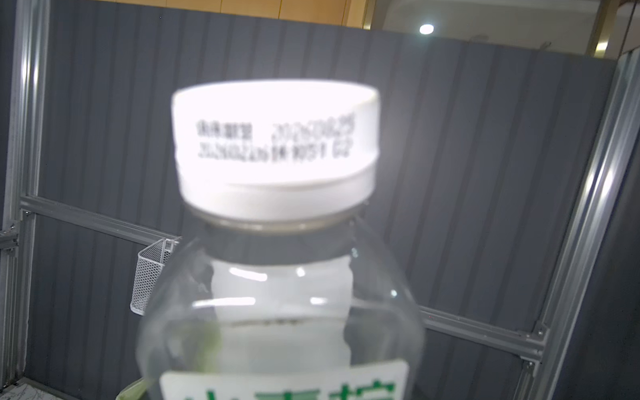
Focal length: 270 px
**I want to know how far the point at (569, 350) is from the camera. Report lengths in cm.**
51.8 centimetres

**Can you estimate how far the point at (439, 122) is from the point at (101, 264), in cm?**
82.7 centimetres

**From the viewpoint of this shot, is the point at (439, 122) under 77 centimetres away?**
Yep

